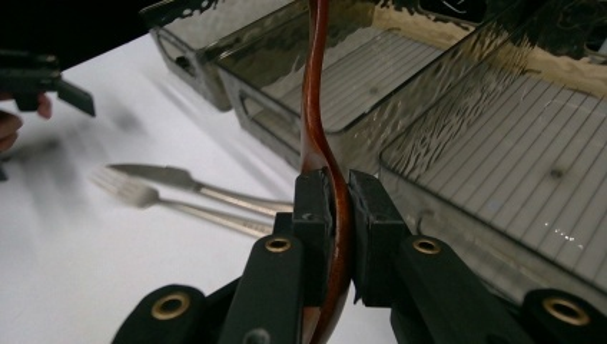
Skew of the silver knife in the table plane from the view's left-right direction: 23°
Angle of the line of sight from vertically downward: 41°
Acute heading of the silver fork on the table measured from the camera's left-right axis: 25°
